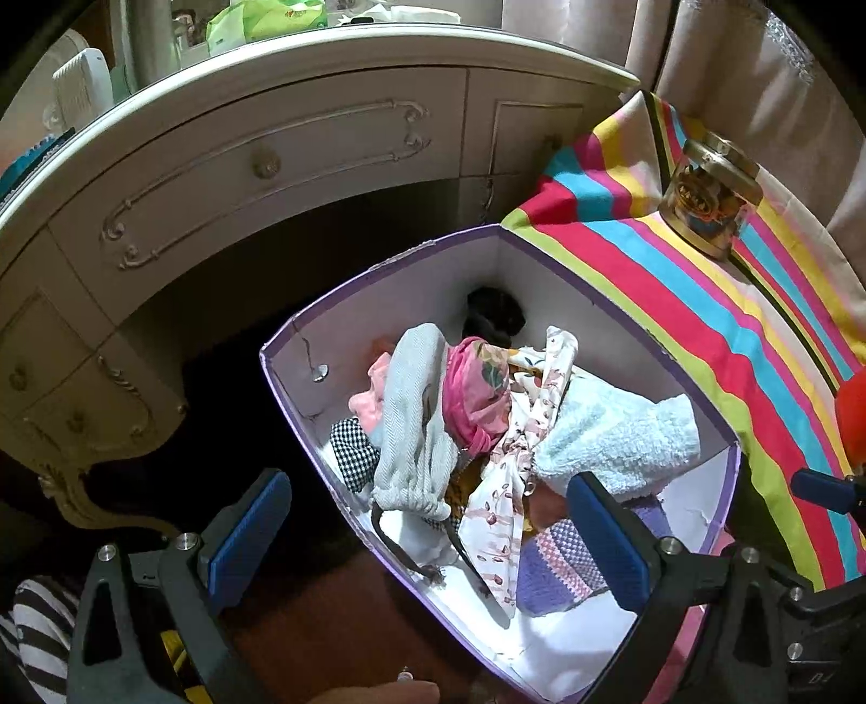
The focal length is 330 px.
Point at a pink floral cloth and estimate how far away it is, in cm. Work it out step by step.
Location: (476, 399)
Edge pixels: (476, 337), (476, 456)
Apparent size = 456 - 337 = 119 px
Physical size: about 7.5 cm
Distance from the camera = focal length * physical size / apparent size = 330 * 7.5 / 119 = 20.8 cm
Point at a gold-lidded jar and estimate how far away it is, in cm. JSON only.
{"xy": [696, 216], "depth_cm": 30.1}
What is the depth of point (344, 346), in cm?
26.7
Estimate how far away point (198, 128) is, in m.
0.168
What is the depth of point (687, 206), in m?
0.307
